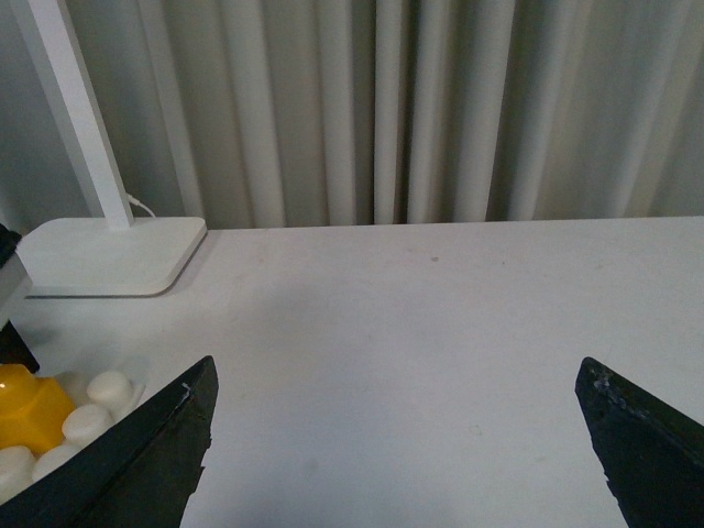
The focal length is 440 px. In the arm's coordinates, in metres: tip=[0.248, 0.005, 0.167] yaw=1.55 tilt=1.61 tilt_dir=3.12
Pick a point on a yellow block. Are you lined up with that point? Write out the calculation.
Yellow block: at (35, 406)
Where the gripper would land if lowered straight down: below the picture
Gap right in the picture ≈ -0.200 m
Gap up in the picture ≈ 0.111 m
Picture right, in the arm's axes = (cos(yaw), sin(yaw)) = (cos(1.55), sin(1.55)) = (0.021, 1.000)
Picture up, in the arm's axes = (-sin(yaw), cos(yaw)) = (-1.000, 0.021)
Move = gap right × picture right + gap up × picture up = -0.200 × (0.021, 1.000) + 0.111 × (-1.000, 0.021) = (-0.115, -0.198) m
Goal = tip + move = (0.248, 0.005) + (-0.115, -0.198) = (0.133, -0.193) m
Length of the move = √((-0.115)² + (-0.198)²) = 0.229 m
Lined up (within 0.02 m)? 0.229 ≥ 0.02, so no
